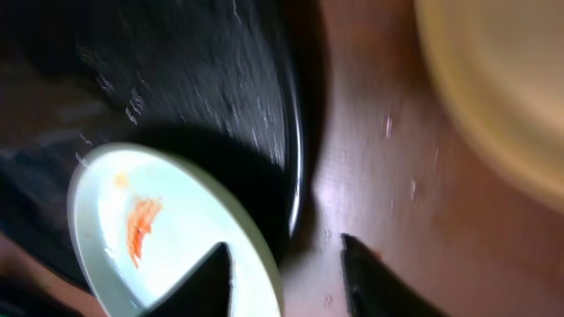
How much further from the camera does the point at [16, 246] appear to be than the point at [404, 33]?
A. 44 cm B. 15 cm C. 31 cm D. 22 cm

D

The point at [265, 293] or the point at [512, 70]: which one is nearer the camera?
A. the point at [265, 293] B. the point at [512, 70]

B

What's the camera depth reading for the point at [503, 154]?
A. 7 cm B. 12 cm

B

Hey, which is nearer the camera, the point at [122, 187] or the point at [504, 35]?
A. the point at [504, 35] B. the point at [122, 187]

A

